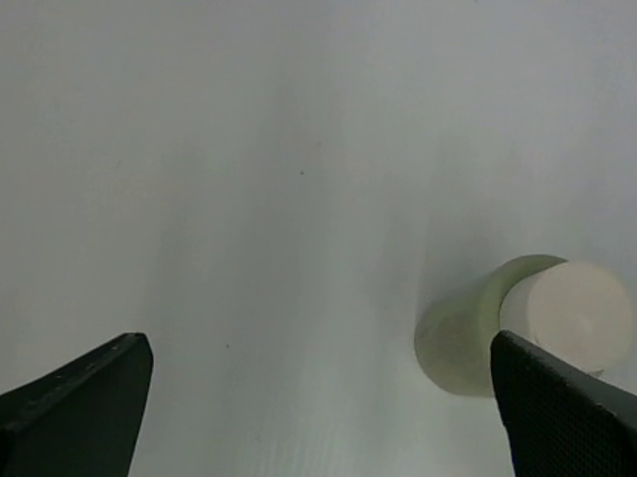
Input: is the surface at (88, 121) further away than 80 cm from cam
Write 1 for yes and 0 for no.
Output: 0
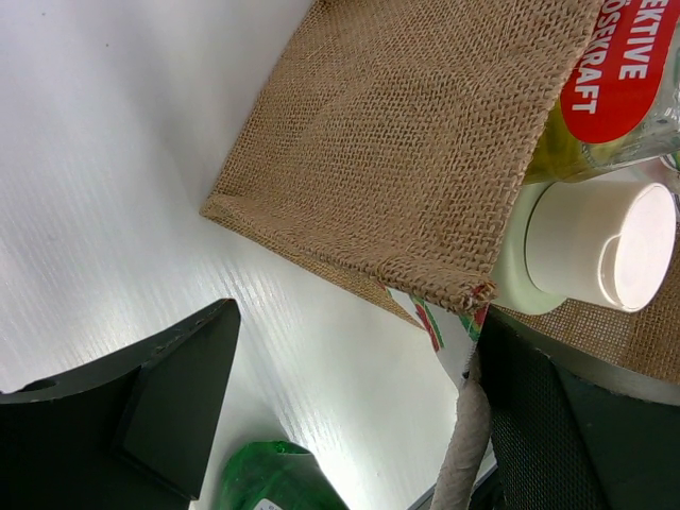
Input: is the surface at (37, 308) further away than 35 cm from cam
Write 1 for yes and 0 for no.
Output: 0
